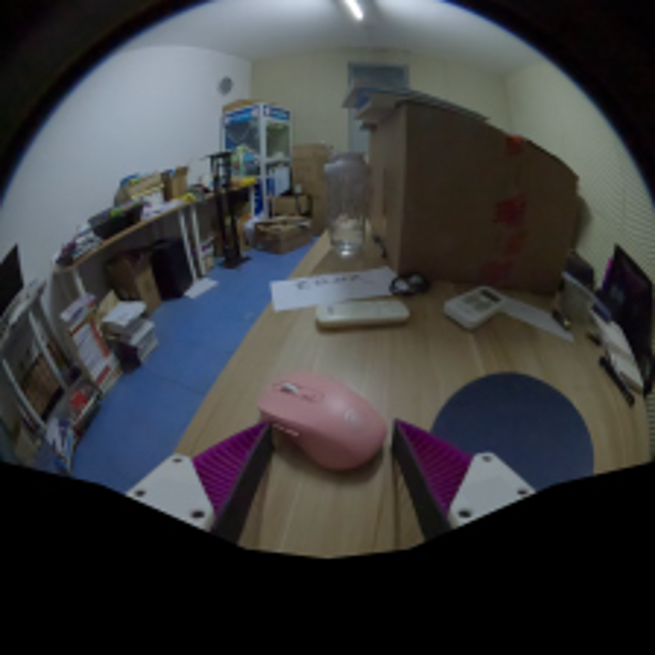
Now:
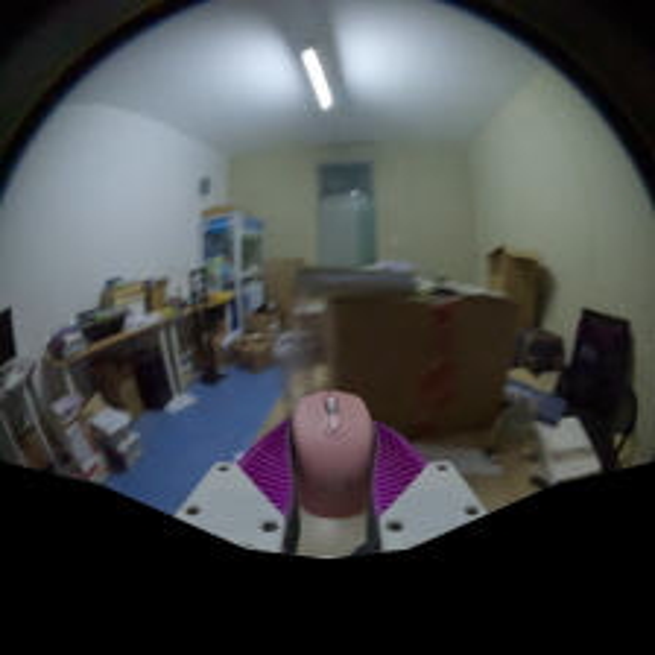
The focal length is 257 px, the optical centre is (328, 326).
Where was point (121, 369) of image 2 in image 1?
[137, 261]
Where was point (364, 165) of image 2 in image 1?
[398, 66]
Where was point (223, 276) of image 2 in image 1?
[247, 162]
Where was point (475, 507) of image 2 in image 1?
on the gripper
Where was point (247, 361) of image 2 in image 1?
[272, 241]
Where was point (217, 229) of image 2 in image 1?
[241, 120]
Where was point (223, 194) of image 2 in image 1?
[246, 91]
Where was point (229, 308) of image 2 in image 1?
[253, 192]
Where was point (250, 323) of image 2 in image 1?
[275, 206]
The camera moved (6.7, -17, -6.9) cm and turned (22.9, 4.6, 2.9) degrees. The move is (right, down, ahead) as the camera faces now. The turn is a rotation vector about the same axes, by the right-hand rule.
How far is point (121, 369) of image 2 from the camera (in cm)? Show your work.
In image 1: (137, 261)
Lens distortion: too large to triangulate
Depth by eye ≈ 148.5 cm
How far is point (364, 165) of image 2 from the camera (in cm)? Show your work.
In image 1: (398, 66)
Lens distortion: too large to triangulate
Depth by eye ≈ 348.2 cm
